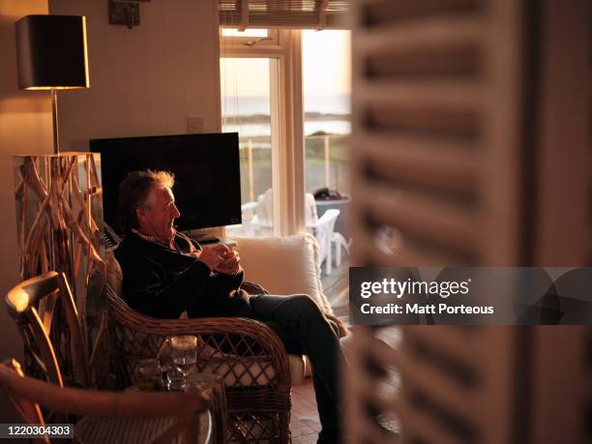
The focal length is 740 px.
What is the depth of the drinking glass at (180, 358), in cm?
234.2
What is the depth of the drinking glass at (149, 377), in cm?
221.9
